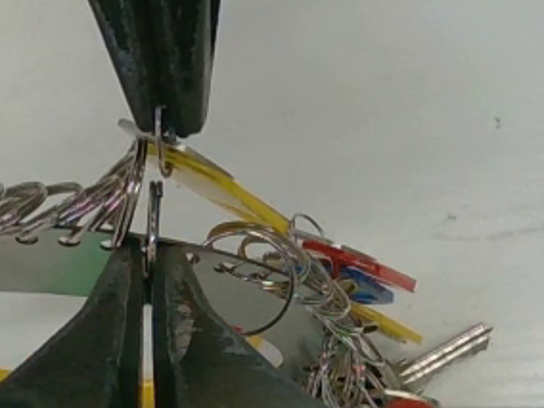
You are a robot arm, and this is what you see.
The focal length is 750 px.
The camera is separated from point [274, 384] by 8.4 cm.
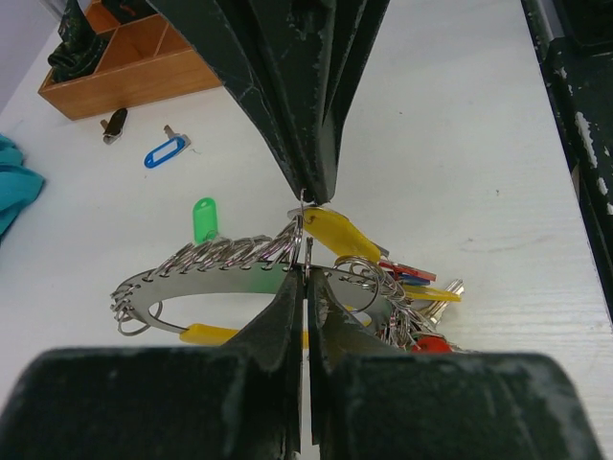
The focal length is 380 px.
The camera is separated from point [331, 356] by 7.0 cm.
